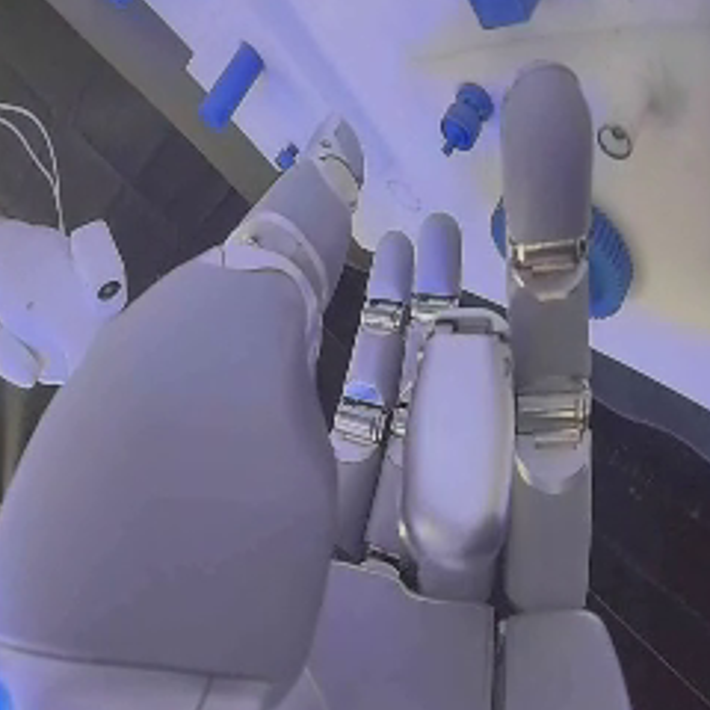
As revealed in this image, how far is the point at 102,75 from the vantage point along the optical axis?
0.945m

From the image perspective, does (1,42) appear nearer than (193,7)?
No

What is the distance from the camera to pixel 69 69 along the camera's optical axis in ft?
2.938

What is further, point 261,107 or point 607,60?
point 261,107

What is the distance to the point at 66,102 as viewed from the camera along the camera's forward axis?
3.009 ft

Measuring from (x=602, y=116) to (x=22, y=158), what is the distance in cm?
132.7

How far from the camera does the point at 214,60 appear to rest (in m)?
0.237

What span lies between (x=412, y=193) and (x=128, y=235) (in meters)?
1.166

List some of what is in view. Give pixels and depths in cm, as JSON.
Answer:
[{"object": "round blue disc", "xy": [596, 261], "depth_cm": 12.9}]

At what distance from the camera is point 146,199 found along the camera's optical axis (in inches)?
43.75

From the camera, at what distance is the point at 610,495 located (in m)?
0.625

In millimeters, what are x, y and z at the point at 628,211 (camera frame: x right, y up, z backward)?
(89, 35, -112)

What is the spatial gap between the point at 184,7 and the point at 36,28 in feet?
3.902

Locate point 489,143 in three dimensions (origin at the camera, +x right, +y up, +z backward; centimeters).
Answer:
(5.2, 6.1, -13.8)

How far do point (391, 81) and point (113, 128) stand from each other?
1238 mm

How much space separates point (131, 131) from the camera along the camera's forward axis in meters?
1.034

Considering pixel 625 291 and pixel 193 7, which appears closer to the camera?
pixel 625 291

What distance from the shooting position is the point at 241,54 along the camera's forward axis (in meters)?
0.177
